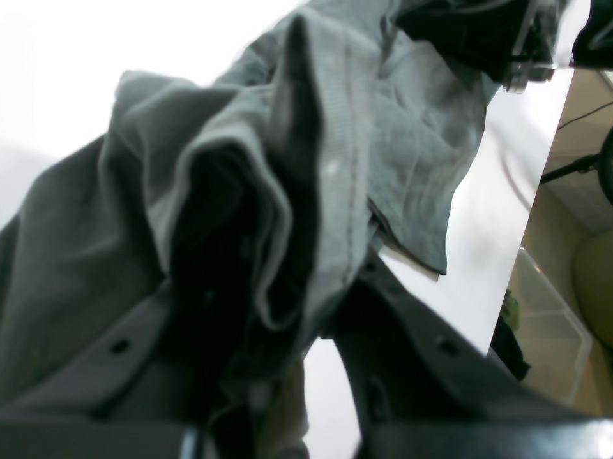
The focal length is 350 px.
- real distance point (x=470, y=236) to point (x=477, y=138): 7.4 centimeters
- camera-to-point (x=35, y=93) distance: 15.2 centimeters
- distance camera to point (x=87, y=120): 15.9 centimeters
